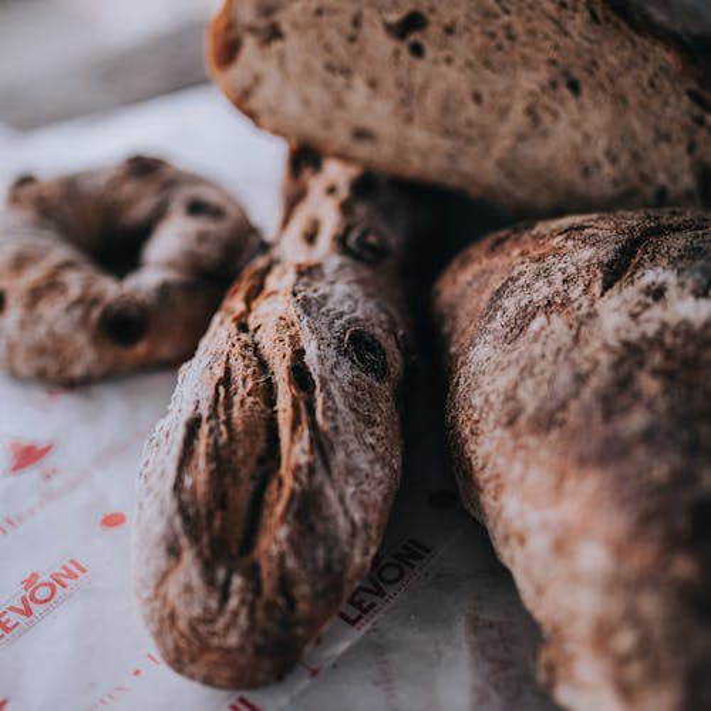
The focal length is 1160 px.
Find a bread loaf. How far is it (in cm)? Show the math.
Pixel: (279, 437)
Edge pixels: (206, 680), (360, 172)
Apparent size = sqrt((360 - 206)^2 + (680 - 172)^2) = 531 px
True size ≈ 15.0 cm
Depth = focal length * true size / apparent size = 1160 * 15.0 / 531 = 32.8 cm
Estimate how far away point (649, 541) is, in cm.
28.2
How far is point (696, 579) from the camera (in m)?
0.277
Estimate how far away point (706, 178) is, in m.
0.410
